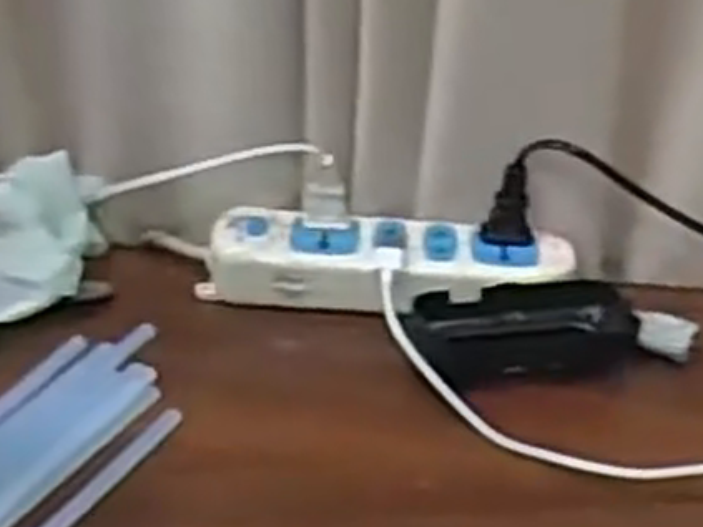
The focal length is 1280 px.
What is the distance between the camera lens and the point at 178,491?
52.9cm

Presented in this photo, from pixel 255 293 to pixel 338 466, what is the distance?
141 millimetres

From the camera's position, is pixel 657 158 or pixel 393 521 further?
pixel 657 158

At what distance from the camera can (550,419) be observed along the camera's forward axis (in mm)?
590

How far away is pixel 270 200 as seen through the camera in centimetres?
71.2

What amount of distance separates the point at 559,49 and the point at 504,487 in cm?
22.2

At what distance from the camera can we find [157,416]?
1.914 ft

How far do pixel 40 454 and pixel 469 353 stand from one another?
0.204 meters

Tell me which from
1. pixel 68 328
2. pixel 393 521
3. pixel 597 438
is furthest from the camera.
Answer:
pixel 68 328

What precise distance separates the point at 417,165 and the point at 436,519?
0.219 metres

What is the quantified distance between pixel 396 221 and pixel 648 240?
0.140 m

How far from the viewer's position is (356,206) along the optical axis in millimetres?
692

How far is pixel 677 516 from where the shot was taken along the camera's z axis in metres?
0.534

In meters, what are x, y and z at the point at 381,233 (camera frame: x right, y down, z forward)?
(0.016, -0.015, 0.679)

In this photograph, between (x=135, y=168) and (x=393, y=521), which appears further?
(x=135, y=168)

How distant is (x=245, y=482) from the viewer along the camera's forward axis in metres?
0.536

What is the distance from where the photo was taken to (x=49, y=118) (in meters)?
0.685

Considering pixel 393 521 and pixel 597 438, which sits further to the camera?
pixel 597 438

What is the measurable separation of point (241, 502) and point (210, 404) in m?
0.077

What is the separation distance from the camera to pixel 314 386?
1.971 ft

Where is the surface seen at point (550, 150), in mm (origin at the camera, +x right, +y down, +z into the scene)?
(103, -58, 658)

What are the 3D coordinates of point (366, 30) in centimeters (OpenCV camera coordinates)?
(0.8, -11.2, 63.3)

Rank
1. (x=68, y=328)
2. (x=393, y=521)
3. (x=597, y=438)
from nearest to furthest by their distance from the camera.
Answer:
(x=393, y=521) → (x=597, y=438) → (x=68, y=328)
